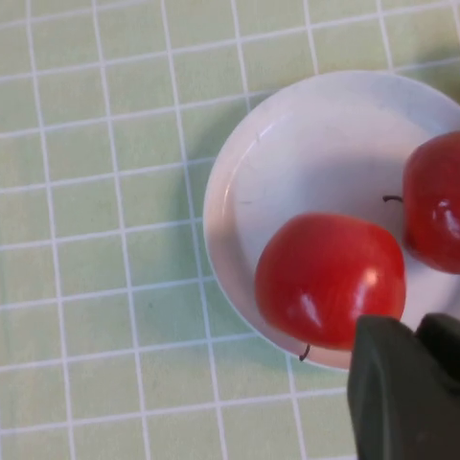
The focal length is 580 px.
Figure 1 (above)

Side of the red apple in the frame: right.
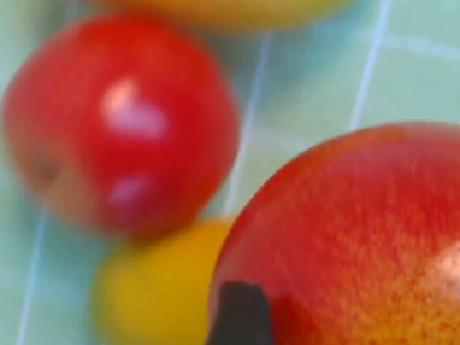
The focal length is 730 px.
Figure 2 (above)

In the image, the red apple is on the left.
